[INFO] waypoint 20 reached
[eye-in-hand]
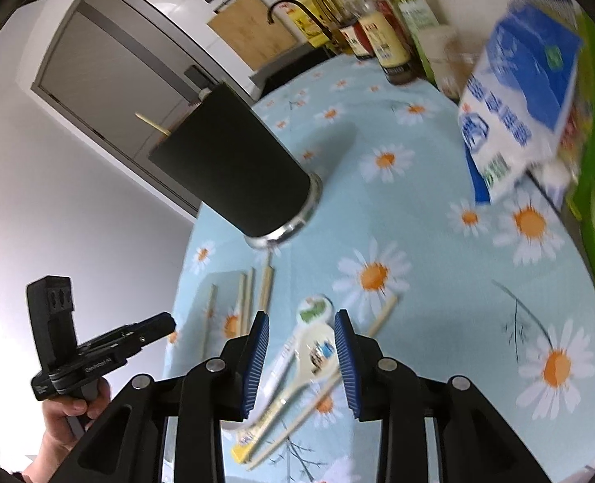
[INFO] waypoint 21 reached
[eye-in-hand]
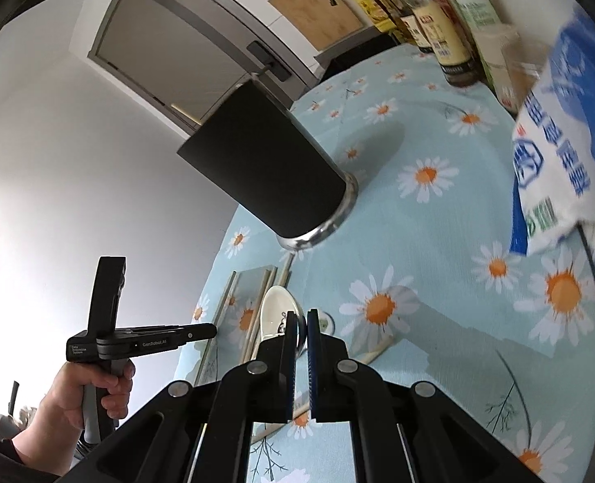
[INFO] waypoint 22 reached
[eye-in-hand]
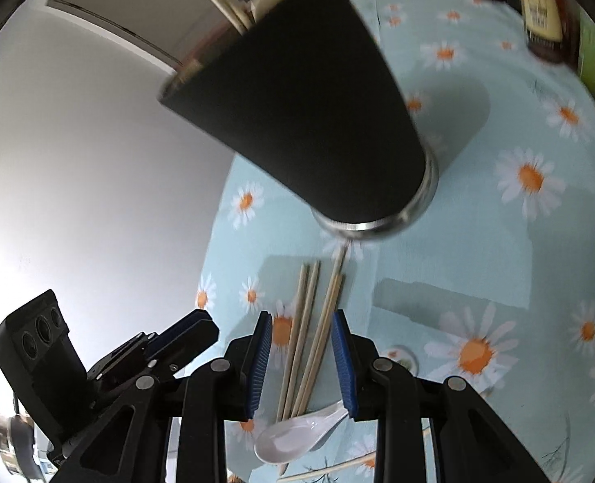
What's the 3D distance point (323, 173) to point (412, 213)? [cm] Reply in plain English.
I get 8.3 centimetres.
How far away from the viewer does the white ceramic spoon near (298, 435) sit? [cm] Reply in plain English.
Depth: 15.7 centimetres.
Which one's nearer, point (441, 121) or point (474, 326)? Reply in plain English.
Looks like point (474, 326).
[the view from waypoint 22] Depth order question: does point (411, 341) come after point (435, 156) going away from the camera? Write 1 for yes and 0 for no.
0
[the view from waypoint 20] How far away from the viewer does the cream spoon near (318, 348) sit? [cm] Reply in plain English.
Estimated at 17.8 centimetres.
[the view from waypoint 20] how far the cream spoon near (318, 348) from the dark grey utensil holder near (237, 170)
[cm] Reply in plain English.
Approximately 16.5 centimetres.
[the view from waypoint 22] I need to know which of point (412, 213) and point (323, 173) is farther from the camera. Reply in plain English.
Point (412, 213) is deeper.
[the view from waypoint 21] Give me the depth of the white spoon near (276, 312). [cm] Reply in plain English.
Looks like 15.3 centimetres.
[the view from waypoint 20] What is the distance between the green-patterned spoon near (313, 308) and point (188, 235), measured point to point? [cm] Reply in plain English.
Around 174.3 centimetres.
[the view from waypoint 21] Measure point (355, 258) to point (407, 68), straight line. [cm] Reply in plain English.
It's about 42.3 centimetres.
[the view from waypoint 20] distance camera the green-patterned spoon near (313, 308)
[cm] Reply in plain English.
Somewhere near 20.1 centimetres.
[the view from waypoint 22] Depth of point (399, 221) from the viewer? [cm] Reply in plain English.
It's 17.2 centimetres away.
